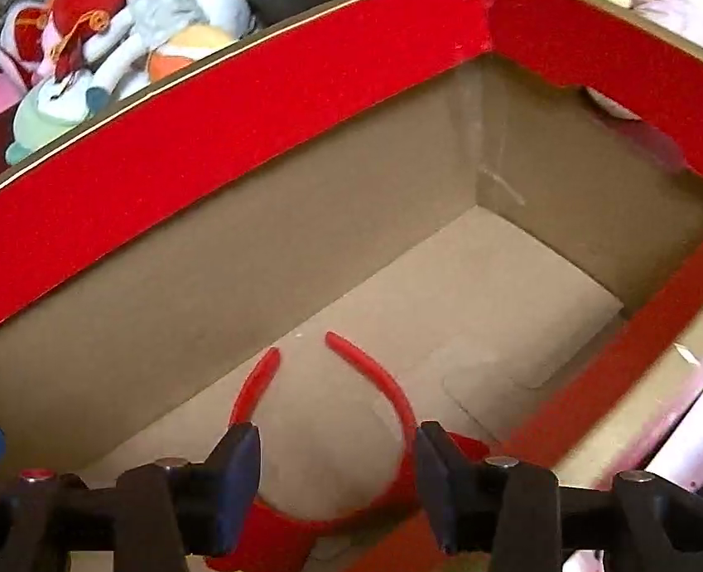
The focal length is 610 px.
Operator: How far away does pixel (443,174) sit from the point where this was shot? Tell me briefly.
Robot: 47.9 cm from the camera.
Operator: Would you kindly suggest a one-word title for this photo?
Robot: Tidying
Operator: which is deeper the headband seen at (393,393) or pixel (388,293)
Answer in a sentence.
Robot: Pixel (388,293) is further.
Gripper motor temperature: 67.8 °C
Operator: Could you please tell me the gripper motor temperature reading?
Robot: It's 67.8 °C.
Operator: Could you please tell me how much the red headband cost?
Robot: Sorry, I can't tell its price.
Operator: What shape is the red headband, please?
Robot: Curved, like a U
